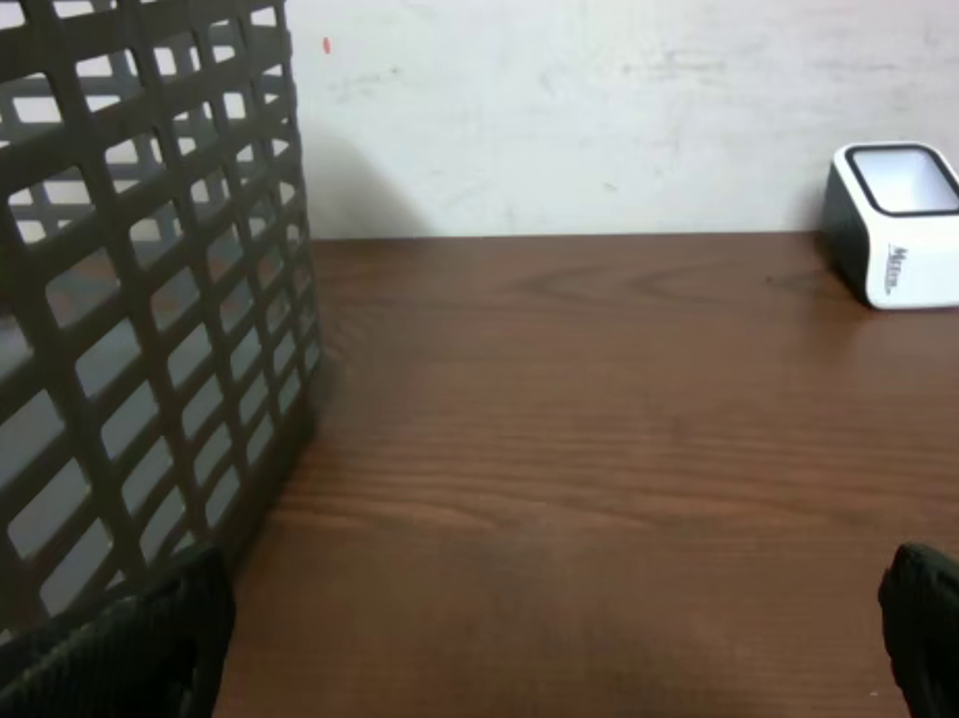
The white barcode scanner at (908,231) is positioned to the gripper's right.
Measured along the approach axis, the fingertips are short of the white barcode scanner at (908,231) by 0.37 metres.
